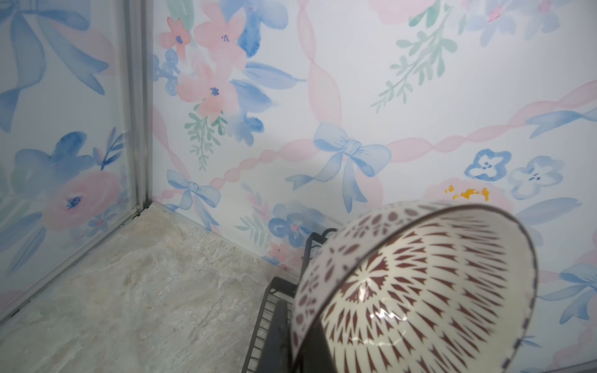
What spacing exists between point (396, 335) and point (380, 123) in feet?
1.013

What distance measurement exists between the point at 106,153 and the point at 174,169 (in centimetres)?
12.5

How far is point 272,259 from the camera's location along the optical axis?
58.6cm

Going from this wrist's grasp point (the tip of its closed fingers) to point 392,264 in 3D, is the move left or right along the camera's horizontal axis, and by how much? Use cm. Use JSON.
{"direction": "right", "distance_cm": 6.0}

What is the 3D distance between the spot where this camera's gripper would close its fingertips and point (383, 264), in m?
0.066

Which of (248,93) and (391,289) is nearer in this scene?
(391,289)

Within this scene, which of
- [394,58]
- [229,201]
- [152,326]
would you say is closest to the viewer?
[394,58]

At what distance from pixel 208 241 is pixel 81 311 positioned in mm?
246

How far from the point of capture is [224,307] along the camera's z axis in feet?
1.512

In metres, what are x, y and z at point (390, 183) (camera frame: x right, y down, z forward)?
(0.188, -0.015, 0.405)

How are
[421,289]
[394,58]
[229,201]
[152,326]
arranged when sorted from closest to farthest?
1. [421,289]
2. [394,58]
3. [152,326]
4. [229,201]

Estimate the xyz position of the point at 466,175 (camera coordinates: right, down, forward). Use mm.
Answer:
(304, -27, 366)

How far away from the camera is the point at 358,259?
0.061 metres

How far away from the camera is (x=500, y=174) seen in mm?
353

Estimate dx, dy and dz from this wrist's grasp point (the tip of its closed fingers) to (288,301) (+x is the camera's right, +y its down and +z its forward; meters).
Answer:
(-0.012, 0.201, 0.417)

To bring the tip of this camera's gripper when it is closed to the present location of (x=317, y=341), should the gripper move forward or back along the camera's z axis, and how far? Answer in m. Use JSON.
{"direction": "back", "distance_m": 0.026}

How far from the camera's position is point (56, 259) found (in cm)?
41.0

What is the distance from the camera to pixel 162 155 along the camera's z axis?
490 millimetres

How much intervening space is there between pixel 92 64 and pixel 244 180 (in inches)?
11.64

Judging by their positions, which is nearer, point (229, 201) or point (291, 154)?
point (291, 154)

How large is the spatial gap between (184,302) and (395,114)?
0.525m

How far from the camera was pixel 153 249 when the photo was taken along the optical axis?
0.479 meters

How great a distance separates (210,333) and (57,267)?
1.051ft

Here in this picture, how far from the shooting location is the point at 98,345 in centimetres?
34.4

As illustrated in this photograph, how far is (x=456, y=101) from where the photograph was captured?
1.032ft

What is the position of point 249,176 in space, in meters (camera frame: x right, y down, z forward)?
(-0.098, -0.032, 0.466)
